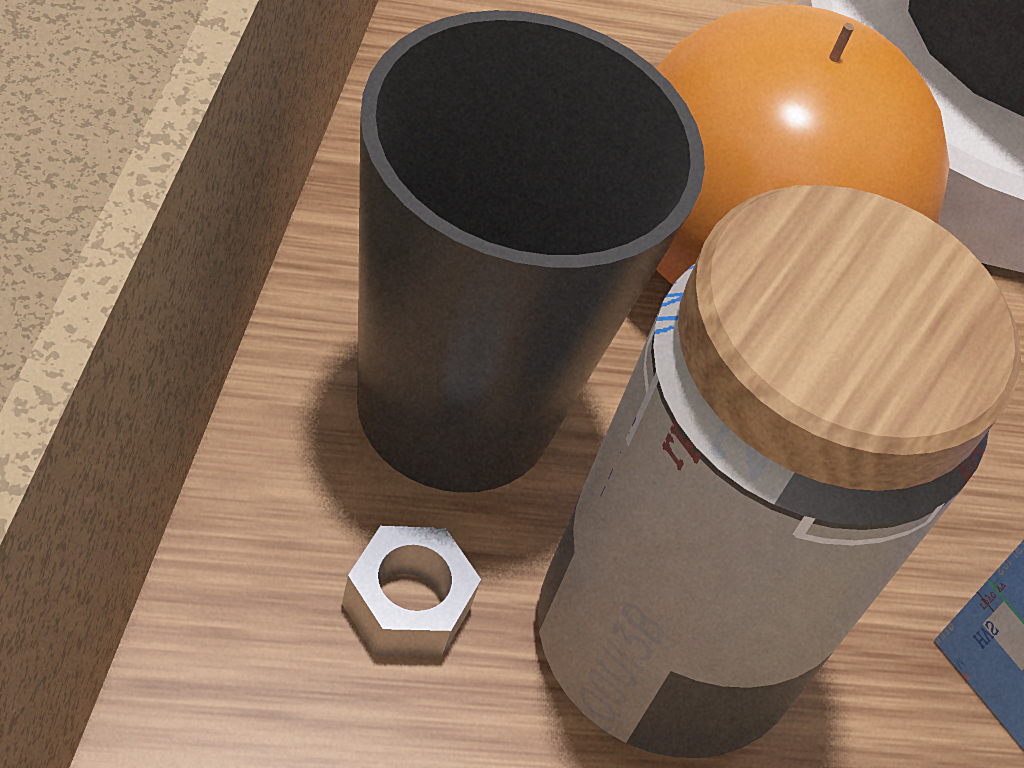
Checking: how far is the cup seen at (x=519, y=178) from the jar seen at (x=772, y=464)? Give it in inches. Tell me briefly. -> Straight line: 5.0 inches.
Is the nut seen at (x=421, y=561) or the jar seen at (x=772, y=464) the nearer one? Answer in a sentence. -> The jar is nearer the lens.
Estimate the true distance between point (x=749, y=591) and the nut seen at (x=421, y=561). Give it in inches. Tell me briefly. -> Close to 3.8 inches.
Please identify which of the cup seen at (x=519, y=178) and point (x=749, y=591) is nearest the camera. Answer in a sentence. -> That's point (x=749, y=591).
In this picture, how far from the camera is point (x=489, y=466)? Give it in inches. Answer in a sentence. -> The camera is 14.7 inches from point (x=489, y=466).
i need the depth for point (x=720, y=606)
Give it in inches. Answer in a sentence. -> The depth is 11.7 inches.
